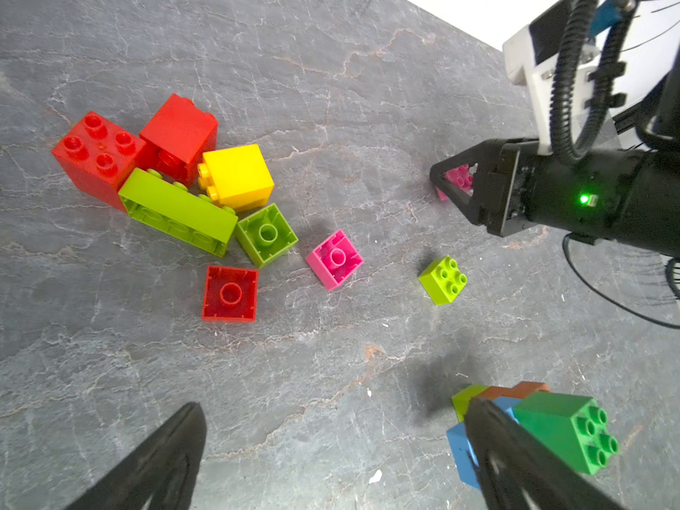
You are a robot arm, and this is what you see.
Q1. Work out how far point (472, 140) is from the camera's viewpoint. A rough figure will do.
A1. 38 centimetres

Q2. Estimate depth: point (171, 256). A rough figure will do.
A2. 19 centimetres

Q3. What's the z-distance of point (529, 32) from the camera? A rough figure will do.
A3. 21 centimetres

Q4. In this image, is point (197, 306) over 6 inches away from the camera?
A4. Yes

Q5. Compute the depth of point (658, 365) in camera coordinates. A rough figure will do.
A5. 43 centimetres

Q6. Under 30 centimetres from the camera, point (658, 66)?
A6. No

